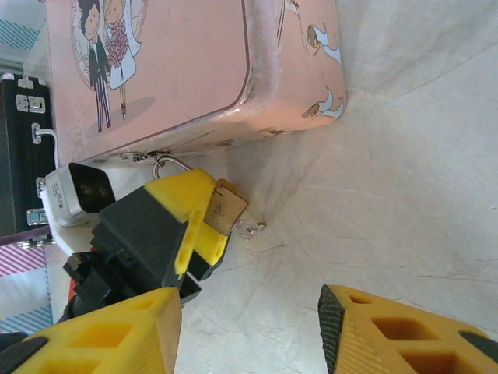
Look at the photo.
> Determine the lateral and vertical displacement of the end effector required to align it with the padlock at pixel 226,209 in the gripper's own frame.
left 1.6 cm; down 4.3 cm
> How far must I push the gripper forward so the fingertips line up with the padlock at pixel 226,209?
13.0 cm
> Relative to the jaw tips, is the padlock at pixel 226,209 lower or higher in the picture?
higher
